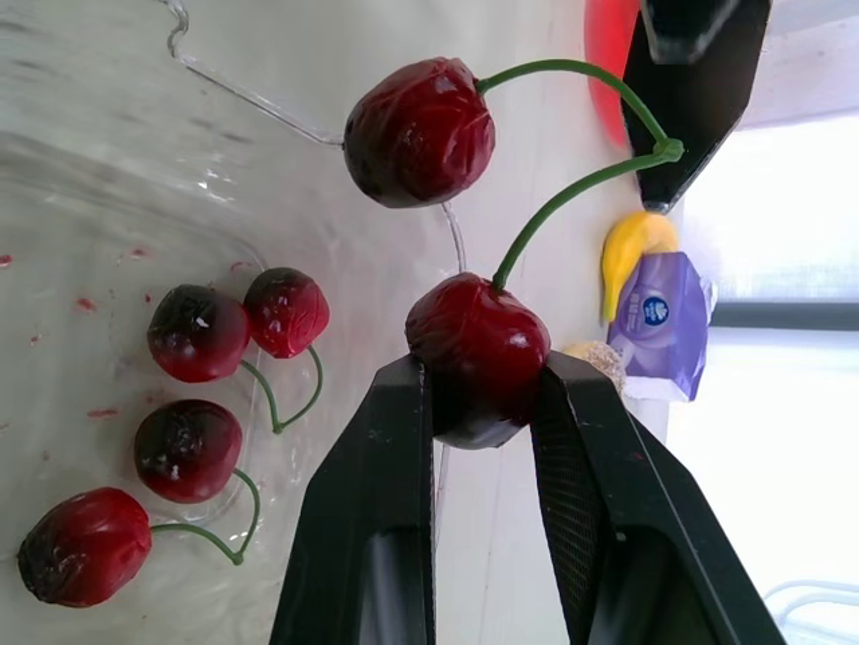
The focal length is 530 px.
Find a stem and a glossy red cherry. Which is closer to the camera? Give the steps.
Stem: at (236, 558), depth ≈ 19.1 cm
Glossy red cherry: at (419, 140), depth ≈ 9.2 cm
Compare the depths: 9.2 < 19.1
Closer: glossy red cherry
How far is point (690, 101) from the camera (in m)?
0.117
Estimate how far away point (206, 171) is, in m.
0.184
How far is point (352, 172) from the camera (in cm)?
10.6
